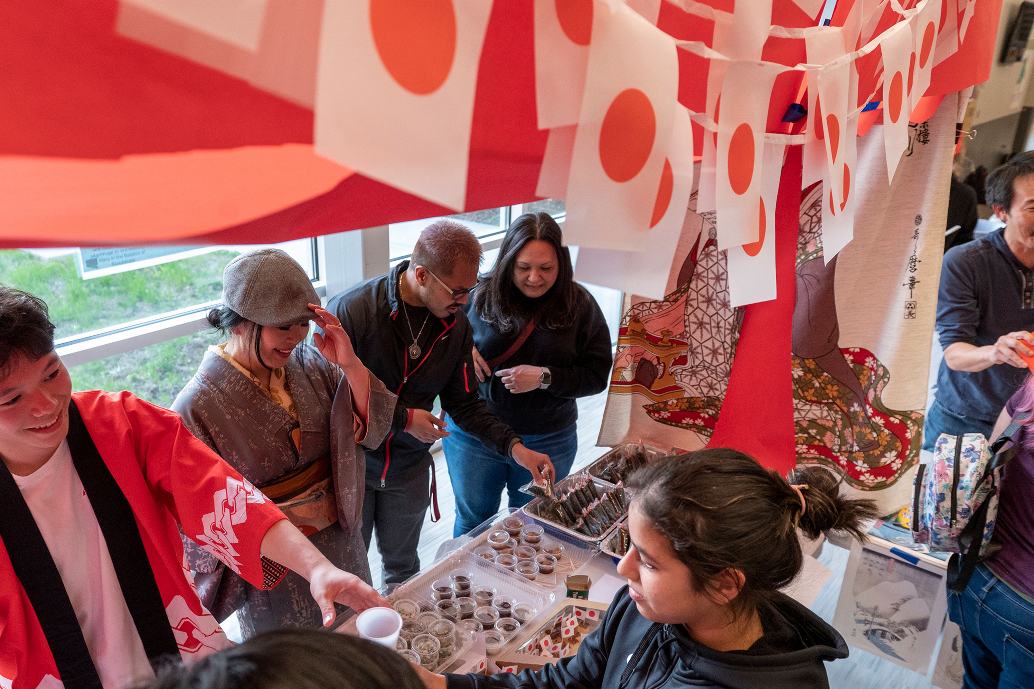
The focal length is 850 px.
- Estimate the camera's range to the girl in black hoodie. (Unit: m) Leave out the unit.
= 1.24
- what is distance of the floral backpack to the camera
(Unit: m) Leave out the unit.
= 1.77
